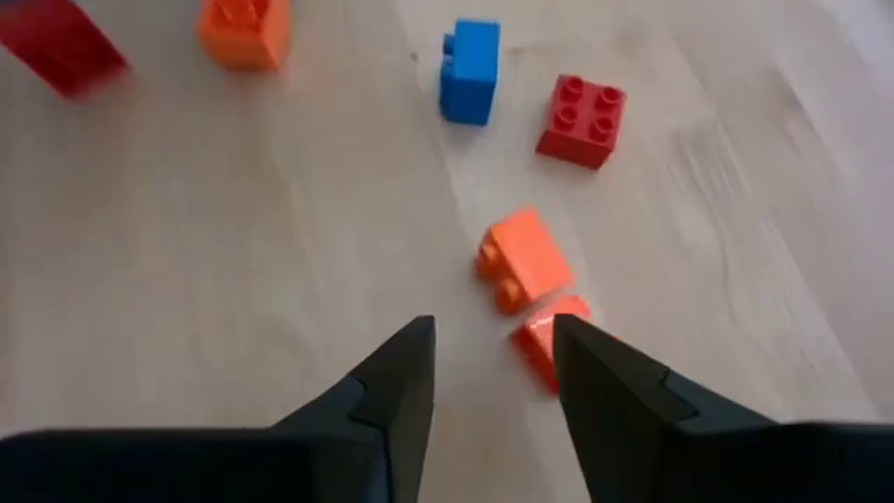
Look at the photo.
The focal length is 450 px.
Seen from behind a backlit sign showing this photo, does the red block at <579, 139> appear to the right or left of the orange block at <243, 25>? left
After rotating the image 180 degrees, does the red block at <579, 139> appear to the left of the orange block at <243, 25>? yes
After a quarter turn clockwise of the image, which of the blue block at <470, 63> or the red block at <579, 139> lies closer to the left edge? the red block
Which of the blue block at <470, 63> or the red block at <579, 139> leaves more empty space between itself and the bottom of the image? the blue block
